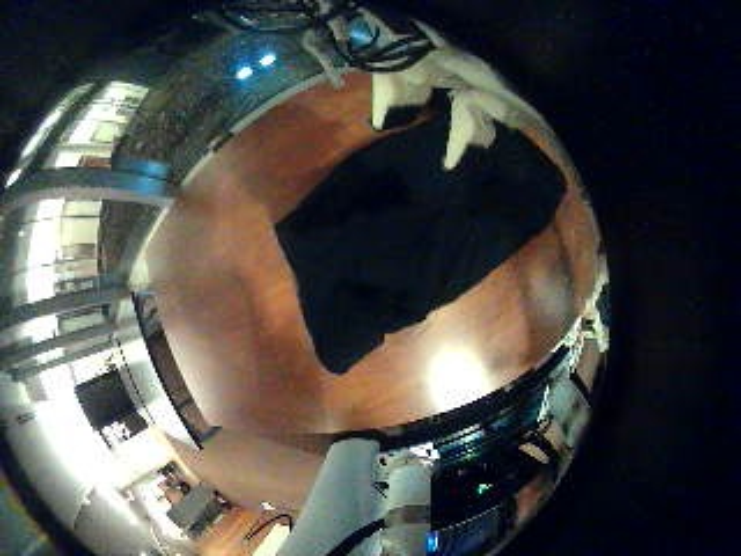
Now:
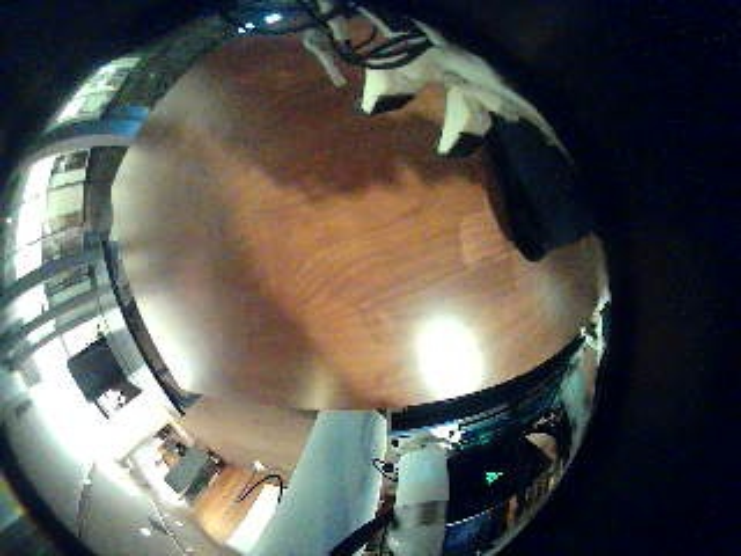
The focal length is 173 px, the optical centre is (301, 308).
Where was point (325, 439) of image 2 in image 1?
[335, 472]
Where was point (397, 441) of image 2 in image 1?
[385, 459]
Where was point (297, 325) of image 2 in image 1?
[302, 377]
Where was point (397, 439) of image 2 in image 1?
[385, 457]
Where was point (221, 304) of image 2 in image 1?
[253, 363]
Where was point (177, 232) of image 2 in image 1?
[219, 313]
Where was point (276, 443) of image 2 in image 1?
[288, 482]
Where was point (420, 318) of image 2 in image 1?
[371, 372]
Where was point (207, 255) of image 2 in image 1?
[243, 333]
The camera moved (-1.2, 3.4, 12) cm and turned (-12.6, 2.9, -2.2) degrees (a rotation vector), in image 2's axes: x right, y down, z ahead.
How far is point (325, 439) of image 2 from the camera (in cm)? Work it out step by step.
Same point in image 1: (335, 472)
Lens distortion: too large to triangulate
Depth by eye ≈ 83.7 cm
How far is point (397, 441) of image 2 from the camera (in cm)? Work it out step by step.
Same point in image 1: (385, 459)
Lens distortion: too large to triangulate
Depth by eye ≈ 23.4 cm
